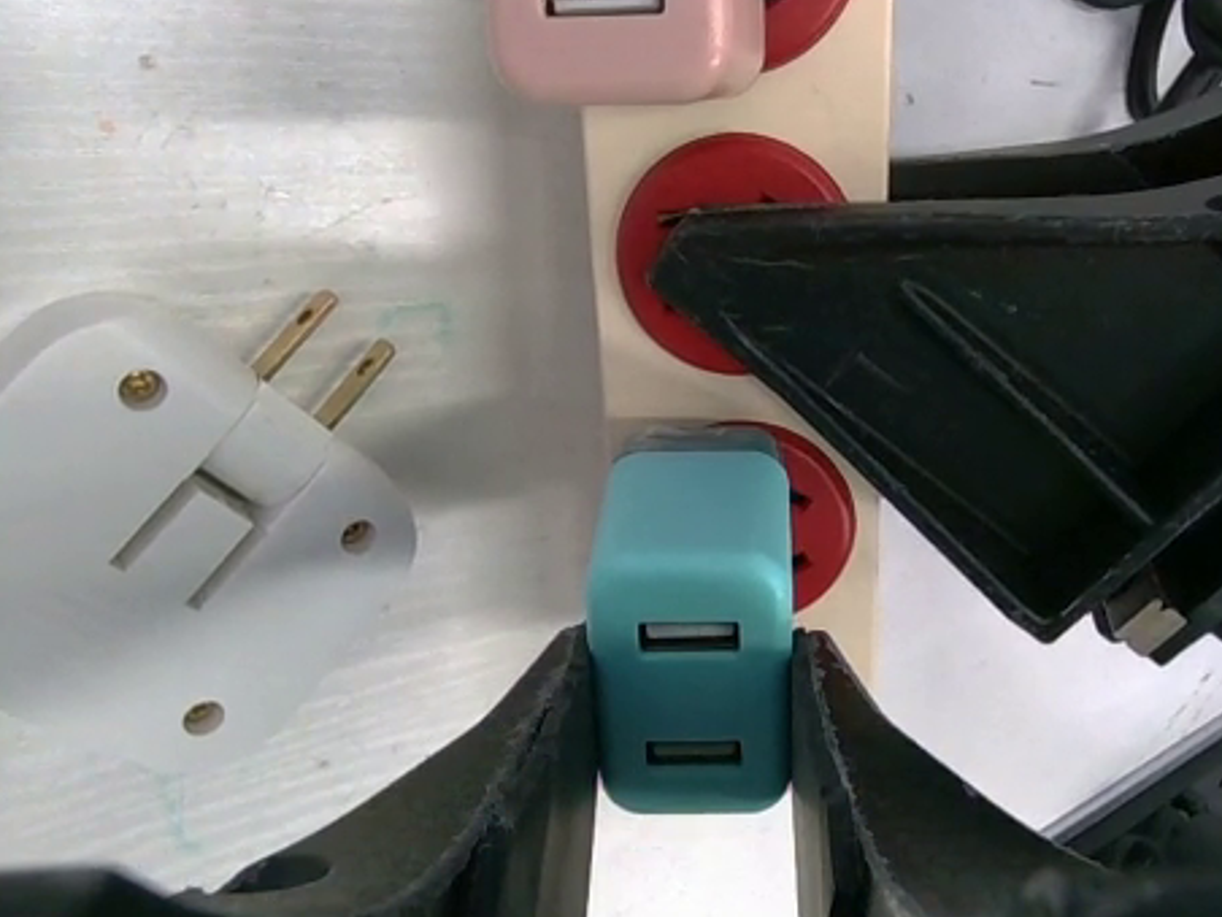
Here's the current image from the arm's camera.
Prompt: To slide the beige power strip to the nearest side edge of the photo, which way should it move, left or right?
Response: Right.

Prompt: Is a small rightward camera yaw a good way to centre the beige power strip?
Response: Yes.

